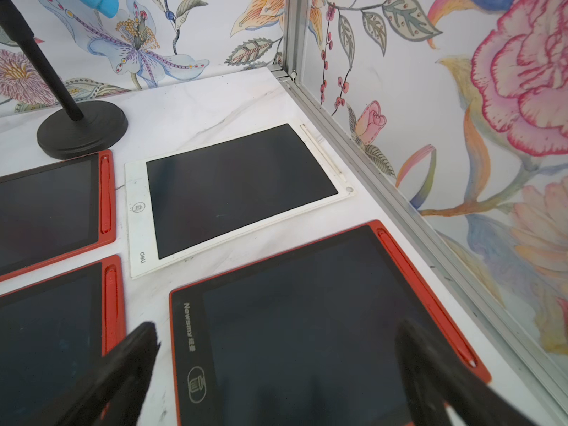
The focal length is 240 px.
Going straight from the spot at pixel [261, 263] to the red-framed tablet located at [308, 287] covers 2 in.
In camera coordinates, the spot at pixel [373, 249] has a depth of 10 in.
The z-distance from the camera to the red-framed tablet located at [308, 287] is 9 in.
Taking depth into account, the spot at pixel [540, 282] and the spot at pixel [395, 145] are 8 in apart.
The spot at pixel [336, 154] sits 13 in from the camera.
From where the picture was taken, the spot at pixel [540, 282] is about 10 in away.
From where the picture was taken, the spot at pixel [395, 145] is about 14 in away.
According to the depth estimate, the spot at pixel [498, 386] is 7 in from the camera.
